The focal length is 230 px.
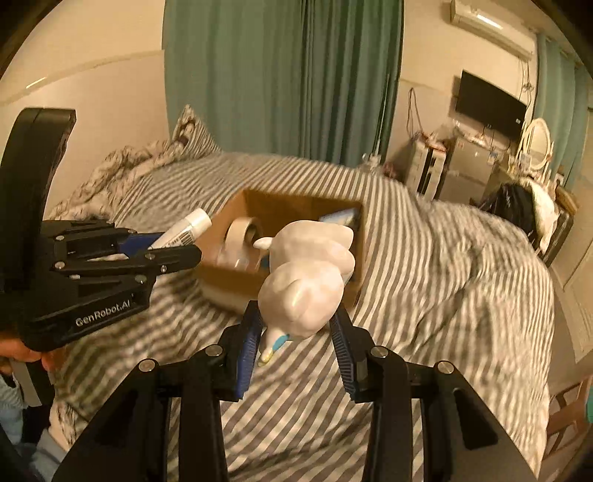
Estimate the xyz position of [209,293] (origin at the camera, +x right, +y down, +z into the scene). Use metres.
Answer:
(-0.122, 0.063, 0.305)

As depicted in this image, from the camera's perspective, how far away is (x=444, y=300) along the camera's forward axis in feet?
1.146

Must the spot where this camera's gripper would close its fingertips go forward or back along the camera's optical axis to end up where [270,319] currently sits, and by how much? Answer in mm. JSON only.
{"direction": "back", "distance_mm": 37}

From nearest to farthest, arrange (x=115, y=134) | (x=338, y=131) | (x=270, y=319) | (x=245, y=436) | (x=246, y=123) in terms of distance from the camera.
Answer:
1. (x=270, y=319)
2. (x=245, y=436)
3. (x=115, y=134)
4. (x=246, y=123)
5. (x=338, y=131)

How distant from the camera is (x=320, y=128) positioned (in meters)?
2.125

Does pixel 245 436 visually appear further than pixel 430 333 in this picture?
No

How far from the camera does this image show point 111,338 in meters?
0.206

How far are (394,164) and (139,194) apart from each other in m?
2.156

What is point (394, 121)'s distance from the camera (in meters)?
1.769

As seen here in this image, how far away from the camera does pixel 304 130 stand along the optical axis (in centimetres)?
216.9

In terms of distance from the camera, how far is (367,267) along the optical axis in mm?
395

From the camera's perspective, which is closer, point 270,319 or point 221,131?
point 270,319

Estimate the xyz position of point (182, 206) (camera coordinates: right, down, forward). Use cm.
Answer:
(-28.8, -10.6, 52.1)

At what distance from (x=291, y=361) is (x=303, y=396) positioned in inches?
2.00

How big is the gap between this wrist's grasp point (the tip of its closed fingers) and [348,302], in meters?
0.137

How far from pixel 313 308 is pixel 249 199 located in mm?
354

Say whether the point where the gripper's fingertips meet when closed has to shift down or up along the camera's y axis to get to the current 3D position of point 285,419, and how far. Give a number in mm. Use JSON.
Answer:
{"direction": "down", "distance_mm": 162}

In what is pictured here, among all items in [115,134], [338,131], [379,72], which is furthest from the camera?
[338,131]

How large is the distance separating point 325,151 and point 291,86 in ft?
2.598

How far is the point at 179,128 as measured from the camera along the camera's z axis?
65.4cm

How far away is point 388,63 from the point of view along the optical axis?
4.847 feet

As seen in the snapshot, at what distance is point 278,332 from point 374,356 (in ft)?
0.133

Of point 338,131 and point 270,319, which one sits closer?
point 270,319

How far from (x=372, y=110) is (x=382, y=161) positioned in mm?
530

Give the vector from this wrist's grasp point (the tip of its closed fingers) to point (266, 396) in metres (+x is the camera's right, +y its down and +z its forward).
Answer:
(-0.037, 0.142, 0.105)

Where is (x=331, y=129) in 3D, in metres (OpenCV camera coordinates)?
(0.367, -1.216, 2.102)

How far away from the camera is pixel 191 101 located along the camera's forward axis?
88.9 cm
